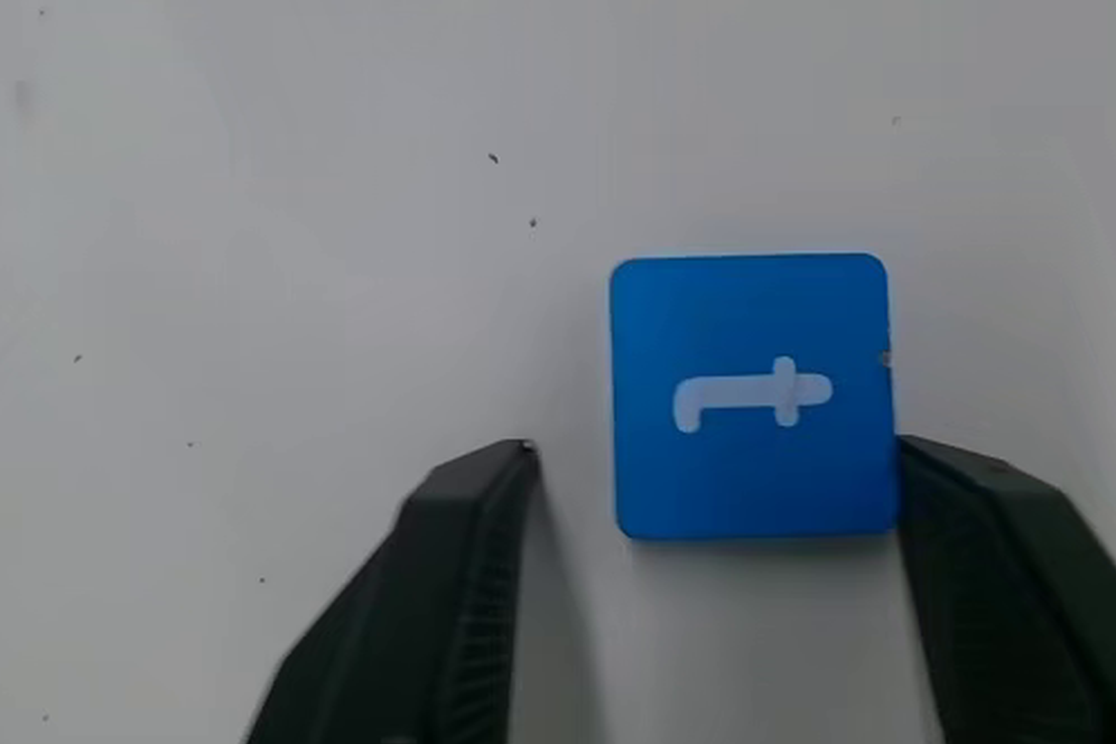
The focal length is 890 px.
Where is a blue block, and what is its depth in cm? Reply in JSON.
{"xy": [754, 424], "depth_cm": 9.5}
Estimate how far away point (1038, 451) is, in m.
0.105
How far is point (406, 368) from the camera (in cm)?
10.6
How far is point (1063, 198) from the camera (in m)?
0.109
